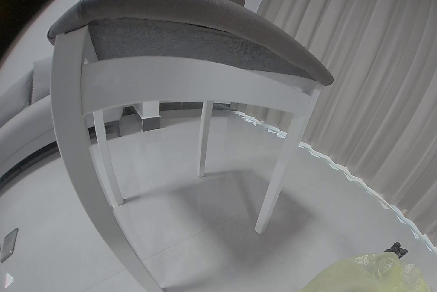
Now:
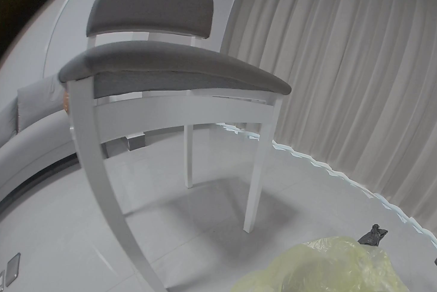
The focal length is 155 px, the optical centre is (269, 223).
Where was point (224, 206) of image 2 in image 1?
[235, 201]
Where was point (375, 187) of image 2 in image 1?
[392, 198]
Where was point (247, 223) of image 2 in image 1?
[260, 223]
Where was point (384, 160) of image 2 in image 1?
[405, 171]
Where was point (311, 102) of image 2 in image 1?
[337, 101]
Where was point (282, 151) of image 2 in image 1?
[300, 149]
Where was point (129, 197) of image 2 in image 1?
[138, 180]
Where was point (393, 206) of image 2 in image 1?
[407, 220]
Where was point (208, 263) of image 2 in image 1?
[213, 264]
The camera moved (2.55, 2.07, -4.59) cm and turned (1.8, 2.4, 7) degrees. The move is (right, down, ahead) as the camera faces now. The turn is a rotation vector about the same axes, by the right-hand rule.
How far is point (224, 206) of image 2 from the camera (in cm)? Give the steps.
Match in image 1: (235, 201)
Lens distortion: small
With the camera's turn undone = (235, 201) rotated by (-1.8, -2.4, -7) degrees = (226, 210)
Parallax in y = 210 − 206 = 4 px, too small to triangulate
Depth ≈ 61.1 cm
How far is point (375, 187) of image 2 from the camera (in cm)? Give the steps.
Match in image 1: (392, 198)
Lens distortion: too large to triangulate
Depth ≈ 111.7 cm
